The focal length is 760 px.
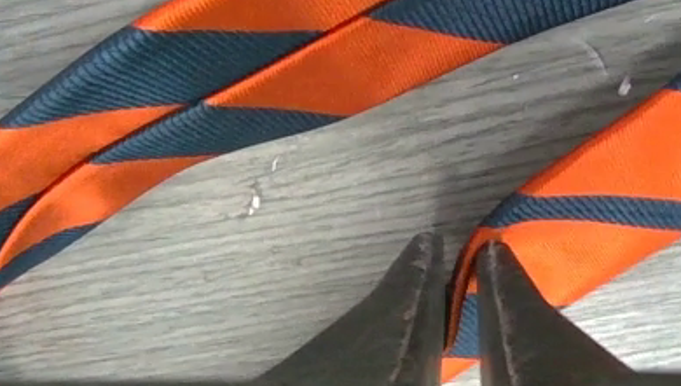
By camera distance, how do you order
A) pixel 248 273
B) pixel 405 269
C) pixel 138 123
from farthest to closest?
pixel 248 273
pixel 138 123
pixel 405 269

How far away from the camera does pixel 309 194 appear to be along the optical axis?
158 millimetres

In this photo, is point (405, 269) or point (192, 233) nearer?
point (405, 269)

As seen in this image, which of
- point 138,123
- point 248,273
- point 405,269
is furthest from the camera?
point 248,273

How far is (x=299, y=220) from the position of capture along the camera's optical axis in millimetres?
161

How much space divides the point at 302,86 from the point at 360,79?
0.034ft

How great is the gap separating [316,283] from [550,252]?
0.05 meters

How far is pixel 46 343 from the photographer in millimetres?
190

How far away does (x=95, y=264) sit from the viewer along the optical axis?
0.577ft

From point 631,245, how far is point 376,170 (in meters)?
0.05

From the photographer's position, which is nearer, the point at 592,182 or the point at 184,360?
the point at 592,182

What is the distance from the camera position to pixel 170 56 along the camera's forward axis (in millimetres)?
138

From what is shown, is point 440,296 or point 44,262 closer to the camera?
point 440,296

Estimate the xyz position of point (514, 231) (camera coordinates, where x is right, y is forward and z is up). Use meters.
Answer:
(0.034, 0.143, -0.007)

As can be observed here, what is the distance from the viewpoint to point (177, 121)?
145 millimetres

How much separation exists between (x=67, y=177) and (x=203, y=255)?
32 mm

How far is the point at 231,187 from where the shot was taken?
160 mm

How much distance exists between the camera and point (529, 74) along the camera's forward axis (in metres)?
0.14

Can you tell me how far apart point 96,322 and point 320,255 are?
0.06 meters

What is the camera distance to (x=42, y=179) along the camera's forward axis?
0.15 m

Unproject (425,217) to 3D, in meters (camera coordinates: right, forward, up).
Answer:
(0.018, 0.155, -0.005)

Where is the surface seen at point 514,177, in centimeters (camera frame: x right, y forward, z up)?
(3.5, 14.7, 0.3)

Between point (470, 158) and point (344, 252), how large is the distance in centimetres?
3.5
